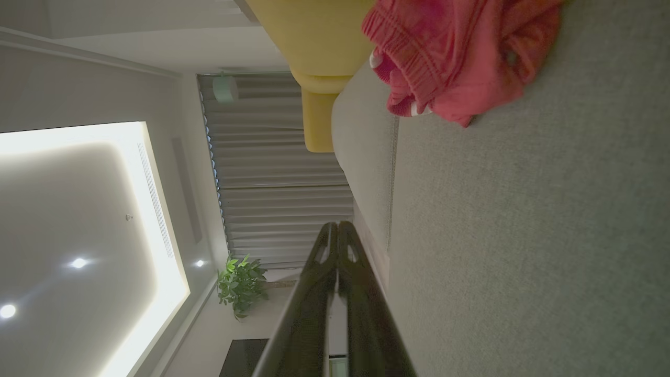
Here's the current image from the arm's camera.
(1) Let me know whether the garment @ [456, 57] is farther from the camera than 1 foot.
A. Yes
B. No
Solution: B. No
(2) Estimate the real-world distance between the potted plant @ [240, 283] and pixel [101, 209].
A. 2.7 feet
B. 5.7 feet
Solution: B. 5.7 feet
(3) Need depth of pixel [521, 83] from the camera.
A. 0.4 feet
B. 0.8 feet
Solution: A. 0.4 feet
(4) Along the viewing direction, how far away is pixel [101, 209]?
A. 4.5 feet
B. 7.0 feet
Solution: B. 7.0 feet
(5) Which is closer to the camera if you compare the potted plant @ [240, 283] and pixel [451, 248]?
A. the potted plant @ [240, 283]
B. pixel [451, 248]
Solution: B. pixel [451, 248]
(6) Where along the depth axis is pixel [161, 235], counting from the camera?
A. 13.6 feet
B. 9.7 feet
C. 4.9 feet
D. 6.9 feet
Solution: B. 9.7 feet
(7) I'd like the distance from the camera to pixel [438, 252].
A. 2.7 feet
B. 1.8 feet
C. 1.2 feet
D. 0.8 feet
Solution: D. 0.8 feet
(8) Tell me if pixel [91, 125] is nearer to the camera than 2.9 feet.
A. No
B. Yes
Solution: A. No
